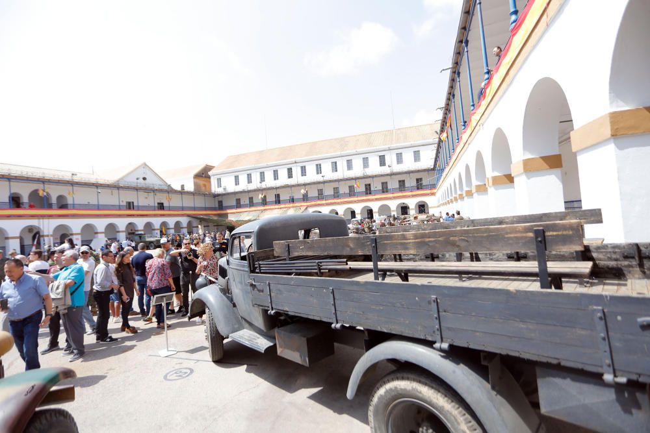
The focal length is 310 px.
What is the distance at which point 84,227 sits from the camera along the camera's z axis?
36.3 metres

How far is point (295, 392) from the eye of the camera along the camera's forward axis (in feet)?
12.4

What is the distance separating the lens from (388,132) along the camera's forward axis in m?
48.3

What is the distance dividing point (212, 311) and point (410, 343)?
3.49 metres

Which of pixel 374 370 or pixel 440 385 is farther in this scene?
pixel 374 370

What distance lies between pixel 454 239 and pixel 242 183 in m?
51.2

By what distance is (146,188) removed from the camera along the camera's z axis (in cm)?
4112

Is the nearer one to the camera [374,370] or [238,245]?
[374,370]

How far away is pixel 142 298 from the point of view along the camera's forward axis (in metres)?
7.98

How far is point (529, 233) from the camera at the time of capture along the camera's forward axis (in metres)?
1.78

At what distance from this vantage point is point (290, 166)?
1914 inches

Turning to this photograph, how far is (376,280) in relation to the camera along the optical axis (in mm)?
2389

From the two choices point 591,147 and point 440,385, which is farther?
point 591,147

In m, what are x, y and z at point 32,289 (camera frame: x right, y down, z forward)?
(-4.09, 1.03, 4.32)

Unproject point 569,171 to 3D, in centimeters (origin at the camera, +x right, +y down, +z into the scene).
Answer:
(940, -172, 1187)

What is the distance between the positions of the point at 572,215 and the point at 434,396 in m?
2.05

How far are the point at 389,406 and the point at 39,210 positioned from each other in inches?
1480

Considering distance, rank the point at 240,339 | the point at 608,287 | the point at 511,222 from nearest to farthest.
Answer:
1. the point at 608,287
2. the point at 511,222
3. the point at 240,339

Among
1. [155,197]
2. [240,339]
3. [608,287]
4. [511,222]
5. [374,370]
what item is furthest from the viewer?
[155,197]

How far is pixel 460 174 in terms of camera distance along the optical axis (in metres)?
14.6

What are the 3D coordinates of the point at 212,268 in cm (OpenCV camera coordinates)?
(-253, 117, 696)

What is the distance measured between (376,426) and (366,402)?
112 cm

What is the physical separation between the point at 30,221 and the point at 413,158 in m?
43.6
